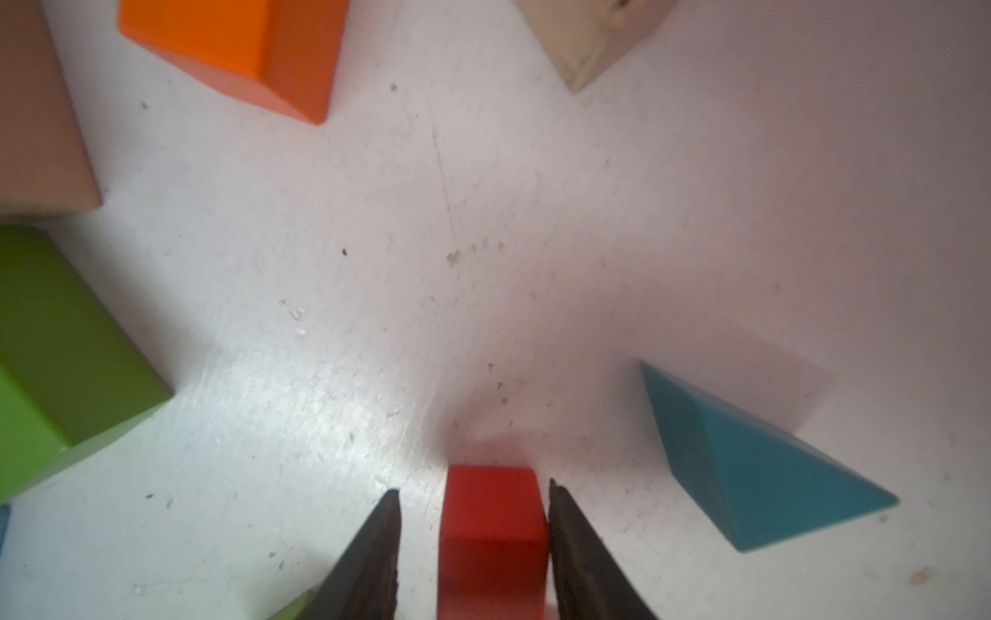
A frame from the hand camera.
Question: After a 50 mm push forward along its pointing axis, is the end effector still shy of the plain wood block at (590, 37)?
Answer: no

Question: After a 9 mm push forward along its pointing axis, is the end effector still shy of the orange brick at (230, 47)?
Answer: yes

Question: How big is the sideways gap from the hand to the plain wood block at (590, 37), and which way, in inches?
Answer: right by 0.9 in

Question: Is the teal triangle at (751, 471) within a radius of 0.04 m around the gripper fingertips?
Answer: no

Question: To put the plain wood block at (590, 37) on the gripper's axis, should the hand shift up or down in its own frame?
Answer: up

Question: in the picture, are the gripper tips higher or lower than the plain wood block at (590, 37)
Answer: lower

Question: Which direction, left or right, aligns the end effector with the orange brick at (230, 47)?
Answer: left

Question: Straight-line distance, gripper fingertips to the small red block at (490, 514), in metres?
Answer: 0.011 m

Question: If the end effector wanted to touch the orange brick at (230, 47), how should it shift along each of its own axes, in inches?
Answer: left by 2.1 in, then up by 4.0 in, then forward by 0.9 in

